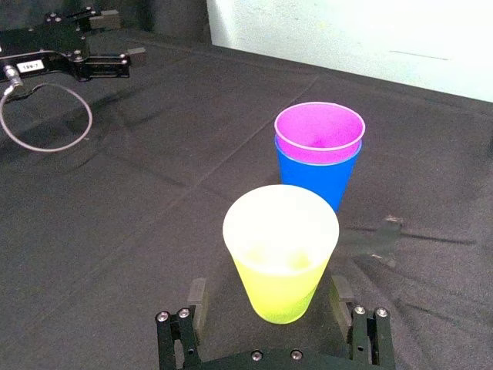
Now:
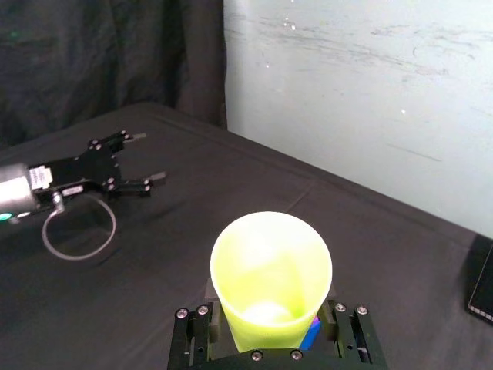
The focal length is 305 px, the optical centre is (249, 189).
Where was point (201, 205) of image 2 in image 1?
[191, 107]
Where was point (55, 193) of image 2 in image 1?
[8, 67]
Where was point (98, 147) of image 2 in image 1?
[57, 20]
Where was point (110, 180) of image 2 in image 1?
[77, 52]
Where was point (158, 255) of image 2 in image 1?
[146, 153]
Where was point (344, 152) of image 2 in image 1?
[341, 69]
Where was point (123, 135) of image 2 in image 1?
[89, 11]
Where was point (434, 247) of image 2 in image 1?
[460, 120]
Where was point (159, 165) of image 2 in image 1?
[139, 78]
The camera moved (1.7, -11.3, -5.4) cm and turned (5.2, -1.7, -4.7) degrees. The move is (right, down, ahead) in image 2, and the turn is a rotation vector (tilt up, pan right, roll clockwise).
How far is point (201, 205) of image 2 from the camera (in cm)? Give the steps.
Match in image 1: (191, 107)
Lens distortion: small
Without the rotation = (191, 107) rotated by (-5.2, 1.7, 4.7) degrees = (207, 132)
Shift in y = 132 − 205 = -73 px
Pixels from centre = 132 − 189 = -57 px
Depth = (focal length × move down − pixels from centre × move ahead) ÷ shift = (305 × (-11.3) − (-57) × (-5.4)) ÷ (-73) = (-3446.5 − 307.8) ÷ (-73) = -3754.3 ÷ (-73) = 51.4 cm
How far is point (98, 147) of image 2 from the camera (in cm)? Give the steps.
Match in image 1: (57, 20)
Lens distortion: small
Without the rotation = (57, 20) rotated by (-5.2, 1.7, 4.7) degrees = (90, 43)
Shift in y = 43 − 147 = -104 px
Pixels from centre = 43 − 189 = -146 px
Depth = (focal length × move down − pixels from centre × move ahead) ÷ shift = (305 × (-11.3) − (-146) × (-5.4)) ÷ (-104) = (-3446.5 − 788.4) ÷ (-104) = -4234.9 ÷ (-104) = 40.7 cm
